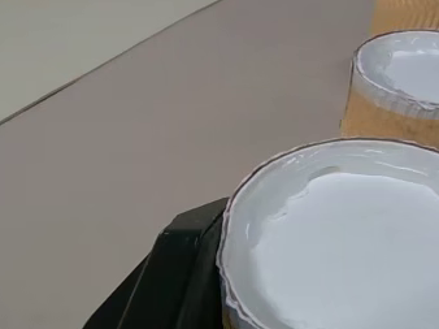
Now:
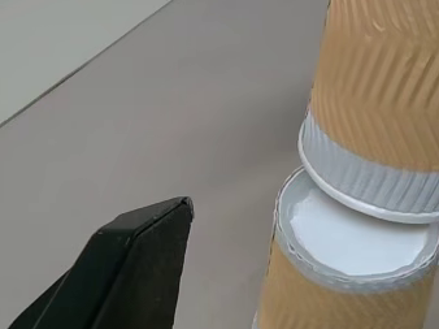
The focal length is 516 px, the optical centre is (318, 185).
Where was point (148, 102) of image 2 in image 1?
[136, 117]
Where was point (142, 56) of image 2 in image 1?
[135, 74]
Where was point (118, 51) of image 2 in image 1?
[111, 70]
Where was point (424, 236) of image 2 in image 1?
moved
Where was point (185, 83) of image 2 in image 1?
[178, 99]
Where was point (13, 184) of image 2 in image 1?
out of view
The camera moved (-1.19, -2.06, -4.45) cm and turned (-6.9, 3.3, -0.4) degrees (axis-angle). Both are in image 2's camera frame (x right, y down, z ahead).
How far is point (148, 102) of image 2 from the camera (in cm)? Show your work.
Match in image 1: (136, 117)
Lens distortion: small
Without the rotation = (136, 117) rotated by (6.9, -3.3, 0.4) degrees = (98, 49)
Parallax in y = 49 - 102 = -53 px
Pixels from centre = 49 - 185 = -136 px
Depth = (focal length * move down - pixels from centre * move ahead) / parallax = (516 * (-2.06) - (-136) * (-4.45)) / (-53) = (-1062.96 - 605.2) / (-53) = -1668.16 / (-53) = 31.5 cm
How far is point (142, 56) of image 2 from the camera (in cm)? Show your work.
Match in image 1: (135, 74)
Lens distortion: small
Without the rotation = (135, 74) rotated by (6.9, -3.3, 0.4) degrees = (95, 2)
Parallax in y = 2 - 56 = -54 px
Pixels from centre = 2 - 185 = -183 px
Depth = (focal length * move down - pixels from centre * move ahead) / parallax = (516 * (-2.06) - (-183) * (-4.45)) / (-54) = (-1062.96 - 814.35) / (-54) = -1877.31 / (-54) = 34.8 cm
